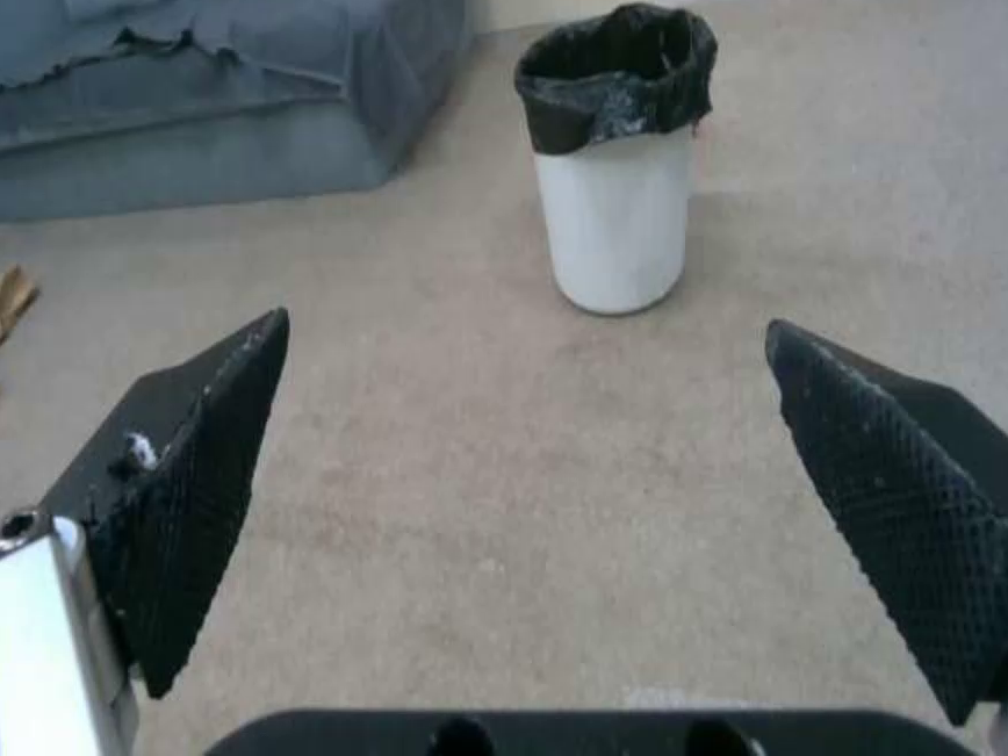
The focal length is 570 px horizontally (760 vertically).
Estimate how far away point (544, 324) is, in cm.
82.5
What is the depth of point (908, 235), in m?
0.772
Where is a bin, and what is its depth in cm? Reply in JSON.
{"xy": [614, 86], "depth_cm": 64.5}
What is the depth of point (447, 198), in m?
1.135
